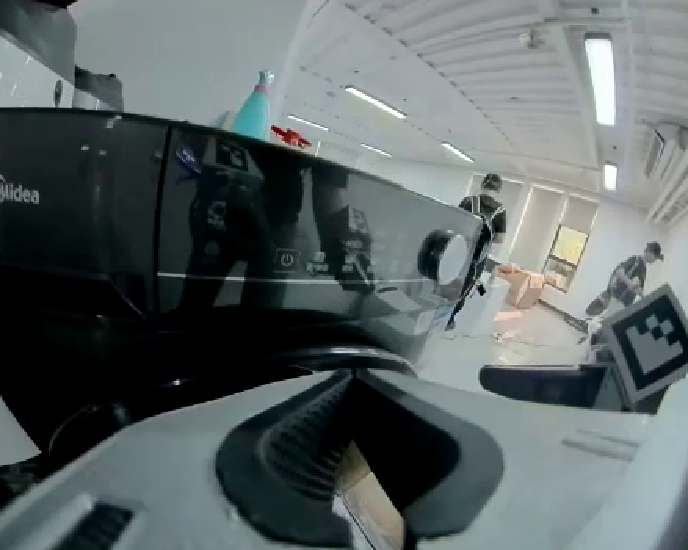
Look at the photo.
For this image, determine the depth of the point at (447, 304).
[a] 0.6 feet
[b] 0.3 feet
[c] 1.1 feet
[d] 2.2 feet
c
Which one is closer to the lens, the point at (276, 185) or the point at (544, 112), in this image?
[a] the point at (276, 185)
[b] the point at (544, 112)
a
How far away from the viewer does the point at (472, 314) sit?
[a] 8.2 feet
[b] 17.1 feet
a
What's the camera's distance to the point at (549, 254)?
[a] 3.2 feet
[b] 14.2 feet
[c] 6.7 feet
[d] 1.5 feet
b
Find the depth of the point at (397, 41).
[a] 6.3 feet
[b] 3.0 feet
a
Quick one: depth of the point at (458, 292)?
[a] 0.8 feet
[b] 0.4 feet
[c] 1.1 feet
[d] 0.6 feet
c
